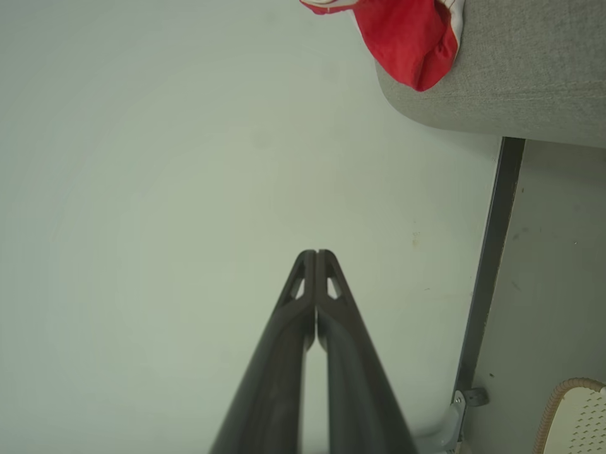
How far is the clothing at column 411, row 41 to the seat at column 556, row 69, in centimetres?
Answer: I'd say 10.1 centimetres.
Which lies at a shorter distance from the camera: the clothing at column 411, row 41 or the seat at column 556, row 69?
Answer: The seat is the nearer one.
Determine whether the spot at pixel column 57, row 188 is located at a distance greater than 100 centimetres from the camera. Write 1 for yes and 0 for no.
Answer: 0
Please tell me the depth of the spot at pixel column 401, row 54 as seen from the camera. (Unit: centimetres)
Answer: I'd estimate 23.4 centimetres.
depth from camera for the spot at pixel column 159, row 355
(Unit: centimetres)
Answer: The camera is 66.1 centimetres from the spot at pixel column 159, row 355.
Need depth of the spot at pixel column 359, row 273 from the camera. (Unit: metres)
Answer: I'd say 0.640 metres.
